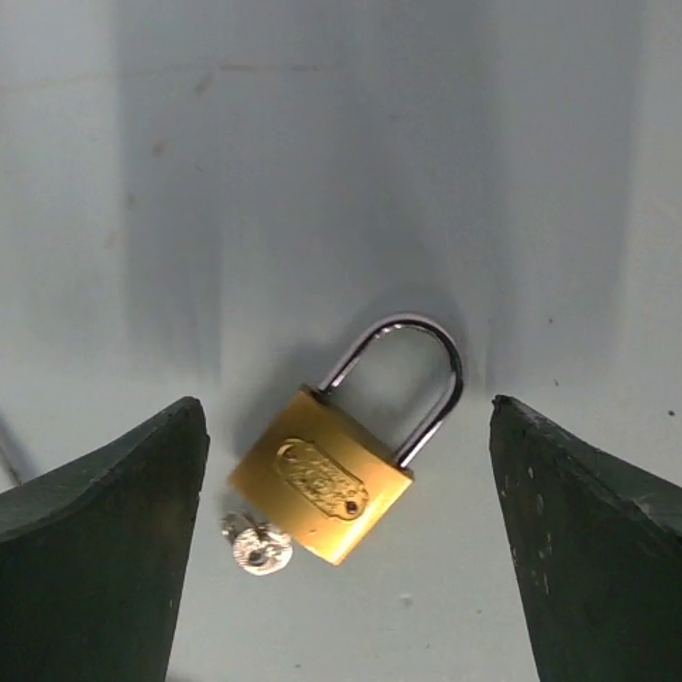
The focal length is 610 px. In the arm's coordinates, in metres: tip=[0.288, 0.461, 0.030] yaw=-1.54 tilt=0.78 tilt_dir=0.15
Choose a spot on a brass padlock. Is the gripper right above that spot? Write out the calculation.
Brass padlock: pixel (321, 476)
Spot straight below the gripper: (350, 409)
Error right in the picture ≈ -0.005 m
Error up in the picture ≈ -0.016 m
Picture right, in the arm's axes = (cos(yaw), sin(yaw)) = (cos(-1.54), sin(-1.54)) = (0.031, -1.000)
Picture up, in the arm's axes = (-sin(yaw), cos(yaw)) = (1.000, 0.031)
Move = error right × picture right + error up × picture up = -0.005 × (0.031, -1.000) + (-0.016) × (1.000, 0.031) = (-0.016, 0.005) m
Target = tip + move = (0.288, 0.461) + (-0.016, 0.005) = (0.272, 0.466) m
Length of the move = √((-0.016)² + 0.005²) = 0.017 m
Lined up (within 0.02 m)? 0.017 < 0.02, so yes
